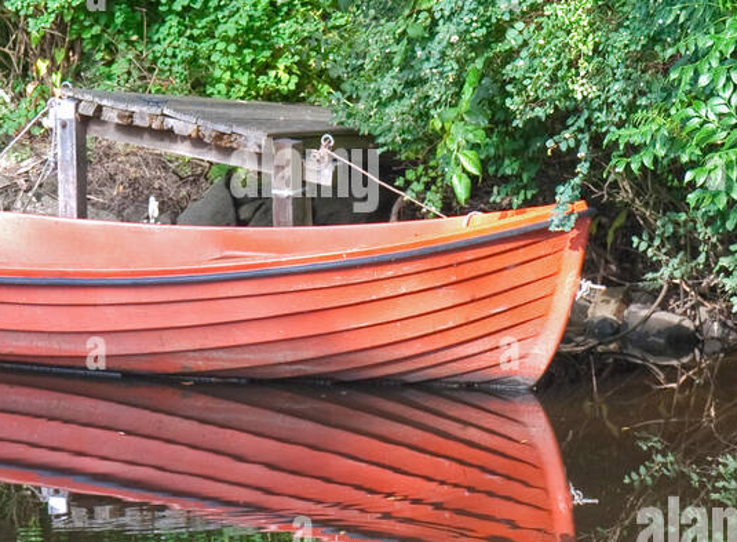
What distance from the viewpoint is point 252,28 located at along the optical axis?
11.8 metres

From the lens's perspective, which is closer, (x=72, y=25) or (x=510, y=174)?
(x=510, y=174)

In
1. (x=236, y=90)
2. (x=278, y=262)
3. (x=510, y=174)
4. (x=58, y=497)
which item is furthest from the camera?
(x=236, y=90)

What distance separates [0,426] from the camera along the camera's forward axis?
7902 millimetres

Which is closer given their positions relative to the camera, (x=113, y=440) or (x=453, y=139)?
(x=113, y=440)

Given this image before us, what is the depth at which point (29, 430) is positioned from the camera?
7822 mm

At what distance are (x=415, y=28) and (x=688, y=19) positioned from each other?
5.26 ft

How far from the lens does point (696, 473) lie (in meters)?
7.18

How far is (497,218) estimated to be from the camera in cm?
797

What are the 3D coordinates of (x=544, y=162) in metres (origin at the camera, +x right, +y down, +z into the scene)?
(0.98, -0.61, 9.67)

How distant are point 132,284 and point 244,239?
0.78 meters

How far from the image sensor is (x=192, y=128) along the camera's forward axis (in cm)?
952

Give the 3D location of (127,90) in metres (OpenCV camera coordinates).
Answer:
(-1.68, -1.26, 11.99)

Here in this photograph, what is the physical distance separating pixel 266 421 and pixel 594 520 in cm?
198

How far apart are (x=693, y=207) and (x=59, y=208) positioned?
371 centimetres

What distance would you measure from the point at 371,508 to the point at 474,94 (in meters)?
3.14

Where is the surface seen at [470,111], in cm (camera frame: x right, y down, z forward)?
(54, -84, 912)

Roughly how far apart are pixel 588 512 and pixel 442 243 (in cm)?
176

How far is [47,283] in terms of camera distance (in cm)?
855

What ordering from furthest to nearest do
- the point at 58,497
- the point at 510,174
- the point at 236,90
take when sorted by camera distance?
the point at 236,90, the point at 510,174, the point at 58,497

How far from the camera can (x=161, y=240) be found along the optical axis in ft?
30.3

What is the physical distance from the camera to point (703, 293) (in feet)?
31.4

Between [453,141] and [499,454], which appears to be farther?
[453,141]
